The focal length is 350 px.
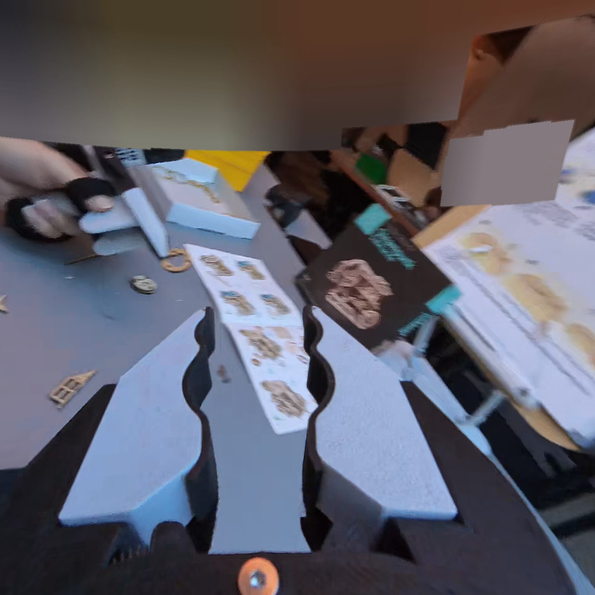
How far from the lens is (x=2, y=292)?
10.84 inches

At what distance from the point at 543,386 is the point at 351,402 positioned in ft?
1.37

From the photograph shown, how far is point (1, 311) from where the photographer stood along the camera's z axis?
26.2cm

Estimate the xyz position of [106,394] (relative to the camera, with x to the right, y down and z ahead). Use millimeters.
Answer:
(-50, 25, 84)

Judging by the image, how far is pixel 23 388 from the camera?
8.92 inches

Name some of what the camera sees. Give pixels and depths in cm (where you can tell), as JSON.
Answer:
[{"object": "black box", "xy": [374, 283], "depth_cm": 51.1}, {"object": "propped manual", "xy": [567, 283], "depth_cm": 44.5}, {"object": "white box", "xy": [204, 198]}]

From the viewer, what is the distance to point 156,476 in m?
0.06

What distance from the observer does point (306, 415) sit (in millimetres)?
379

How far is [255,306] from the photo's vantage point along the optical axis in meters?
0.47

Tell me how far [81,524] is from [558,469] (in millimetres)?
1435

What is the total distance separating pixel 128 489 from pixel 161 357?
0.04 meters

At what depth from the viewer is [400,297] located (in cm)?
48.0

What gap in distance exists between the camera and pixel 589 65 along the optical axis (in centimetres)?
430.5

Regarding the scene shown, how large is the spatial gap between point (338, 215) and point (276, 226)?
6.962 ft

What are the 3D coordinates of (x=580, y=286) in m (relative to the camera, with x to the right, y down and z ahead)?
(0.320, -0.007, 0.437)
